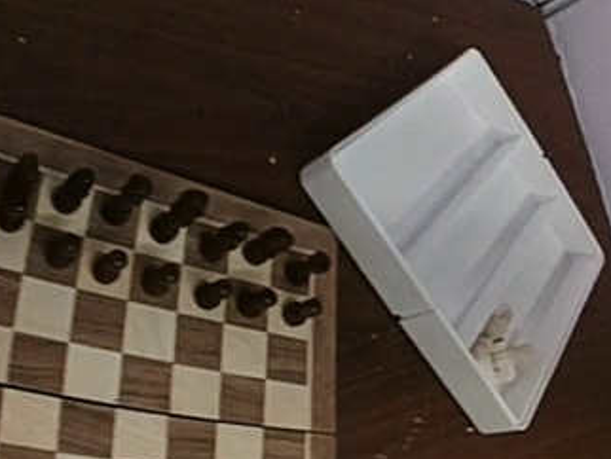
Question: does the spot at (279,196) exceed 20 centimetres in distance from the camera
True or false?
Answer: true

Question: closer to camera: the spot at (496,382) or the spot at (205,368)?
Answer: the spot at (205,368)

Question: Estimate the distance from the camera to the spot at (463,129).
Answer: around 62.3 centimetres

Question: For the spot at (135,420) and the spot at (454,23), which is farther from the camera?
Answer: the spot at (454,23)

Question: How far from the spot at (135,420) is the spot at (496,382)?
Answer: around 33.5 centimetres

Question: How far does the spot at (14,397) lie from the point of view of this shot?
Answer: around 29.4 centimetres

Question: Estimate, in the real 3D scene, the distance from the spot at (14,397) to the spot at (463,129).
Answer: around 48.6 centimetres

